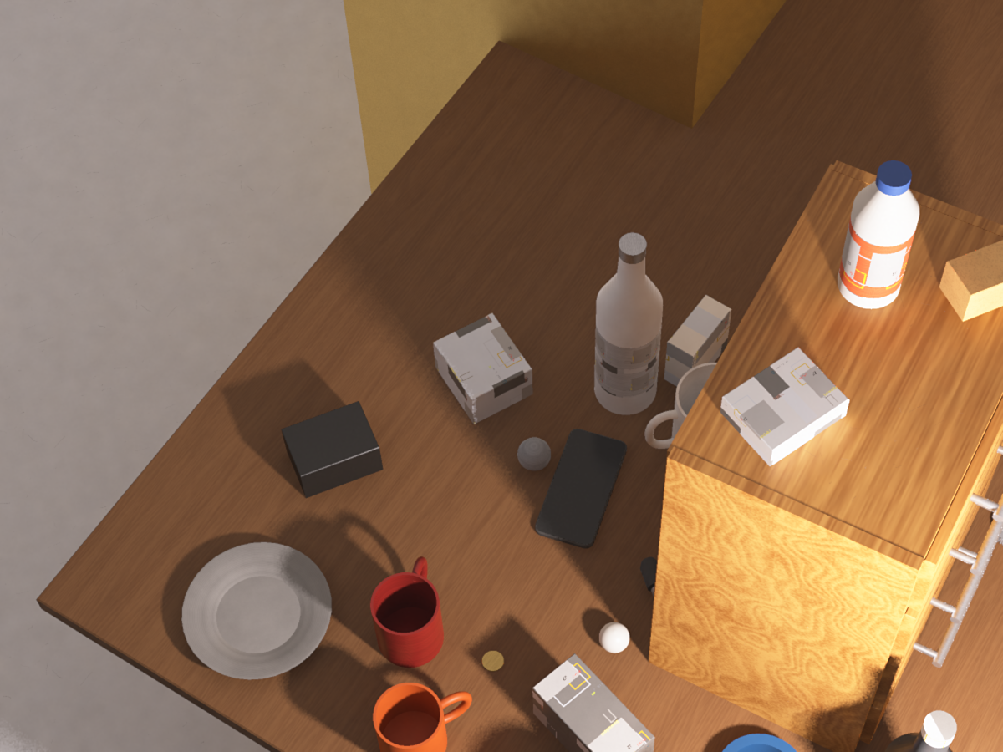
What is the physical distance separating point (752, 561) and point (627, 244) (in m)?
0.422

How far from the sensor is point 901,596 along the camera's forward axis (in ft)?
5.561

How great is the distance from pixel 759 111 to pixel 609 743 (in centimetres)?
94.8

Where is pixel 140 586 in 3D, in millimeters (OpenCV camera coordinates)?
(-418, 244, 2177)

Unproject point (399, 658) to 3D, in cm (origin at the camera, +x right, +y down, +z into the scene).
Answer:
(-11.4, 31.6, 209.5)

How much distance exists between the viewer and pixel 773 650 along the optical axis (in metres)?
1.920

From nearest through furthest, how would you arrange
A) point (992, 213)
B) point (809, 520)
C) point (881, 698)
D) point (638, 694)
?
point (809, 520) < point (881, 698) < point (638, 694) < point (992, 213)

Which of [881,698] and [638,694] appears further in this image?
[638,694]

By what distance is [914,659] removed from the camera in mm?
2100

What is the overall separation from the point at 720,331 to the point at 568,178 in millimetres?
341

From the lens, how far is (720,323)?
224.5cm

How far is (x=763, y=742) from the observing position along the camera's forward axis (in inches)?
79.88

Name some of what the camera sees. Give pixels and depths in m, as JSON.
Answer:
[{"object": "ball", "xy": [534, 454], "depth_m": 2.211}, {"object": "mug", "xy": [408, 617], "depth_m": 2.141}]

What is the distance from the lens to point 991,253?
1.766 meters

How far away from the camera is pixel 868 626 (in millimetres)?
1773

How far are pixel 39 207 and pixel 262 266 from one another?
430 millimetres

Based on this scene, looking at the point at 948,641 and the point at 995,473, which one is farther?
the point at 995,473

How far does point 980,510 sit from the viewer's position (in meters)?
2.196
